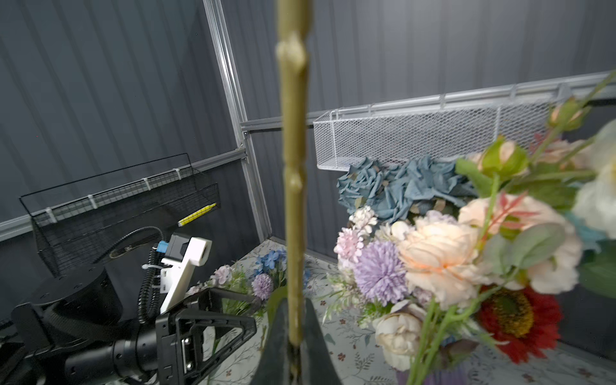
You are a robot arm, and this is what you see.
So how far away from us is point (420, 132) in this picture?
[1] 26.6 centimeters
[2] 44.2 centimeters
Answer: 2
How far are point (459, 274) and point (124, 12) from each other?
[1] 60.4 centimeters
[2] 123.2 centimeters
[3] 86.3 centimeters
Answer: 3
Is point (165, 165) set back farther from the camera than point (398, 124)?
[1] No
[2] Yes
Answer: 2
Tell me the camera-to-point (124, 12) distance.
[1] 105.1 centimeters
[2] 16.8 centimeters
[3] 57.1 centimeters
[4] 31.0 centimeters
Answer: 3
